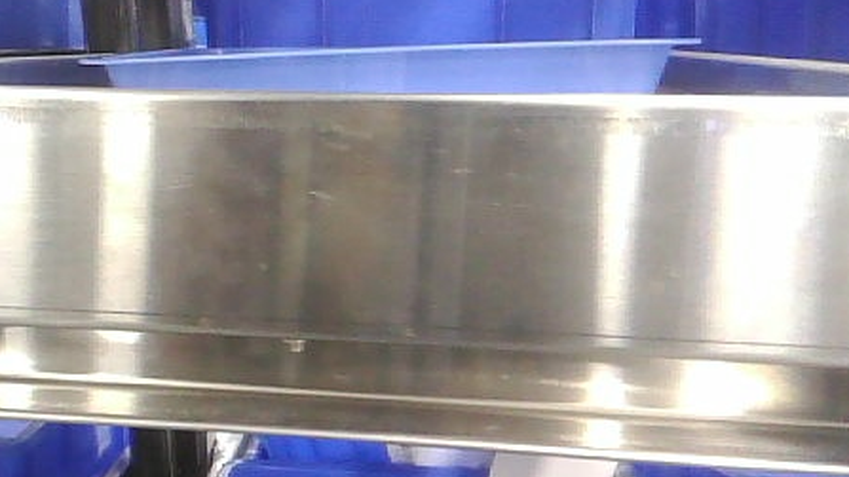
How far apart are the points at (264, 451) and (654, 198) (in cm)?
72.7
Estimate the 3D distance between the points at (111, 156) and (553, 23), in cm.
54.7
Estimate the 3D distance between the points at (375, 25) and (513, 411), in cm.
51.1
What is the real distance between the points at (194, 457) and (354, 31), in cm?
72.0
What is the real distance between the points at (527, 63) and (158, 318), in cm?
28.9
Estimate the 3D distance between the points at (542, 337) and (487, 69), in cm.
26.3
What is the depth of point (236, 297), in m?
0.27
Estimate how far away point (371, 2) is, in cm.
72.9
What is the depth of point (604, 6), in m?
0.71
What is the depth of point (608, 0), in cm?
70.6
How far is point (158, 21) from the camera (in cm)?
106.5
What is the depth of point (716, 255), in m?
0.24
